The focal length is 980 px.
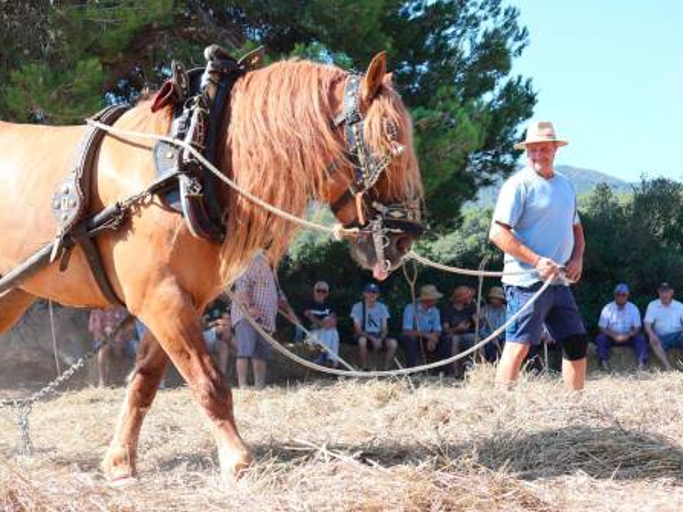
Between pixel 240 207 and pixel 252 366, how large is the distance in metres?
7.33

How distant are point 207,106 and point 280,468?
1528mm

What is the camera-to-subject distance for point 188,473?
4.34m

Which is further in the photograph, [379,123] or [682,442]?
[682,442]

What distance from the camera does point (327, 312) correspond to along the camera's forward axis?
12.2 m

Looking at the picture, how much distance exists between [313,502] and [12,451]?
3219 millimetres

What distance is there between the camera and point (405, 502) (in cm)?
326

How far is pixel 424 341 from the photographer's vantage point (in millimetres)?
12397

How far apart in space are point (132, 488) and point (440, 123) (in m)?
7.56

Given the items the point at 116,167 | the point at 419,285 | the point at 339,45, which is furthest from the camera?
the point at 419,285

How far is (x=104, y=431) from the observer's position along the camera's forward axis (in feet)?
21.0

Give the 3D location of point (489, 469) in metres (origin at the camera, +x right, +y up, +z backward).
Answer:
(0.58, -0.84, -3.93)

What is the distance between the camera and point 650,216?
16.5 metres

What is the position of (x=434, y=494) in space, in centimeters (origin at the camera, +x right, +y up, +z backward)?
(31, -80, -333)

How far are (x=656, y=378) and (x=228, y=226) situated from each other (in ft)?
19.0

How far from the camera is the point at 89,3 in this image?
998 centimetres

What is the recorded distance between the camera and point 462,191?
42.6 ft

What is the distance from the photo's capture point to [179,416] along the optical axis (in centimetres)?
678

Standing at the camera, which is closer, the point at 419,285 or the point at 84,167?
the point at 84,167

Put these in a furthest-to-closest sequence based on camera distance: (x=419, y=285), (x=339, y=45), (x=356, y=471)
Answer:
(x=419, y=285)
(x=339, y=45)
(x=356, y=471)

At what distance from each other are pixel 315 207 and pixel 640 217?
13.1 m

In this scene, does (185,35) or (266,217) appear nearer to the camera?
(266,217)

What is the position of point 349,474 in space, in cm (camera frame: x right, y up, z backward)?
(3, -79, -356)
